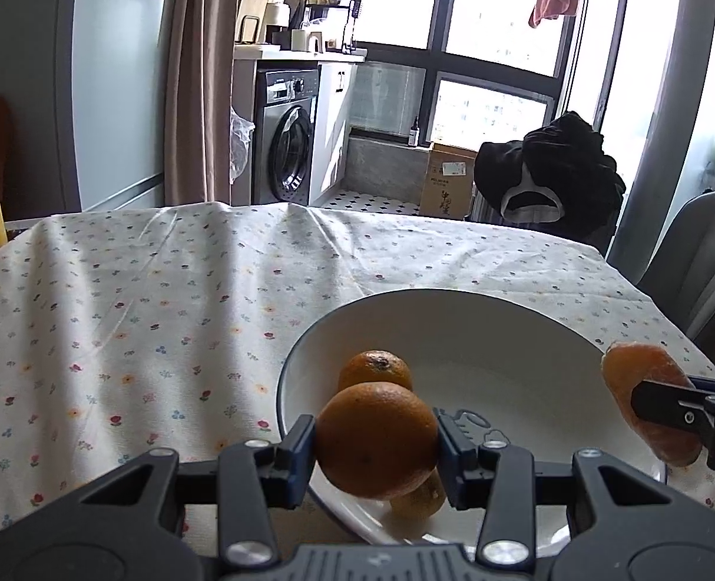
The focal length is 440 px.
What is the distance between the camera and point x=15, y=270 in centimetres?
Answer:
31.7 cm
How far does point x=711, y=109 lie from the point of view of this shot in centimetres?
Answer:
89.1 cm
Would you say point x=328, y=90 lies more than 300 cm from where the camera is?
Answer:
No
